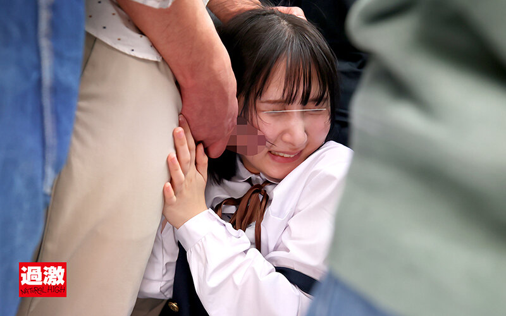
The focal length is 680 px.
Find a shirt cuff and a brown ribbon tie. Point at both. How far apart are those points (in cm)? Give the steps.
Shirt cuff: at (197, 228), depth ≈ 107.0 cm
Brown ribbon tie: at (248, 210), depth ≈ 116.7 cm
Offset in the image plane ≈ 8.1 cm
Depth offset = 116.7 - 107.0 = 9.7 cm
Total distance = √(offset in the image plane² + depth offset²) = √(8.1² + 9.7²) = 12.6 cm
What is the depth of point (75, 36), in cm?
74.9
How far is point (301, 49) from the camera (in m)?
1.14
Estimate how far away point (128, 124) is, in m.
0.86
